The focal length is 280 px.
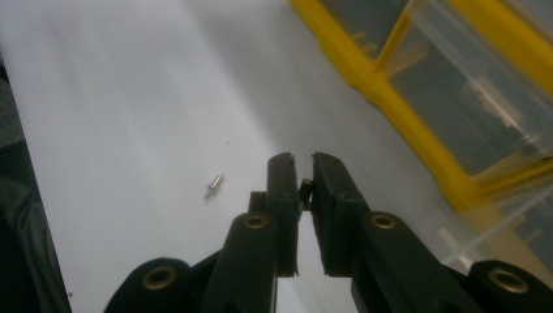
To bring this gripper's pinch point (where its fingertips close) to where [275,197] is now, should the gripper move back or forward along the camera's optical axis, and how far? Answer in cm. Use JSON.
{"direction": "back", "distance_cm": 3.4}

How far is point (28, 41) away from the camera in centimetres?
25.9

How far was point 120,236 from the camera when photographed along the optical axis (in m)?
0.200

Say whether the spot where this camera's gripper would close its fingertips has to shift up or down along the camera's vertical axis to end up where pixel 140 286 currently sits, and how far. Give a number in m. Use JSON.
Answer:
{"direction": "down", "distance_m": 0.019}

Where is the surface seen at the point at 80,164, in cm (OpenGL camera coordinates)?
(-15.2, -0.7, -21.8)

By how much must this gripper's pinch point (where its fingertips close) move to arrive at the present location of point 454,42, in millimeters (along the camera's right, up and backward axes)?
(90, 70, -43)

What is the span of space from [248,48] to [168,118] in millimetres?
100

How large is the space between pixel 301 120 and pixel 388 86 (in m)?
0.075

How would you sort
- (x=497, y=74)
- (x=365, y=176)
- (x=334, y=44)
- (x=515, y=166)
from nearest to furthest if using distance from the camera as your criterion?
(x=497, y=74) < (x=515, y=166) < (x=365, y=176) < (x=334, y=44)

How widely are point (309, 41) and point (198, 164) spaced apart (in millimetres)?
161

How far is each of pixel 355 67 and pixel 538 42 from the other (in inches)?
4.89

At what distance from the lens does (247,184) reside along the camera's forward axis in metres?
0.219

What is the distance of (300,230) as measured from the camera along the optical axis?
20.9 cm

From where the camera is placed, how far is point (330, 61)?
0.873 ft

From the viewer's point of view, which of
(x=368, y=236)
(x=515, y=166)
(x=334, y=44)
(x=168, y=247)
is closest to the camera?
(x=368, y=236)

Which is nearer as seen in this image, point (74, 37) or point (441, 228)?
point (441, 228)

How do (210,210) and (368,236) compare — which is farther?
(210,210)

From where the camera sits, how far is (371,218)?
7.2cm

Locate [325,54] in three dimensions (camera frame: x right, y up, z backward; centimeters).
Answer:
(4.7, 9.7, -26.8)

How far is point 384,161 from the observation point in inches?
9.16

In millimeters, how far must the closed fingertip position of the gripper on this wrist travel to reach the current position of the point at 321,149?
126

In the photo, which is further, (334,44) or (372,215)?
(334,44)

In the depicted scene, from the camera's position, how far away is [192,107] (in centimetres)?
24.3

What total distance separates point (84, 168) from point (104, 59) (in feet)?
0.348

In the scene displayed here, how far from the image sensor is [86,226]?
202 mm

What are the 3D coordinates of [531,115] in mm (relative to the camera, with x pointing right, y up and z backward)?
(126, 20, -139)

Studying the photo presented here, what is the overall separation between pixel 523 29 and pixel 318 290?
0.184 m
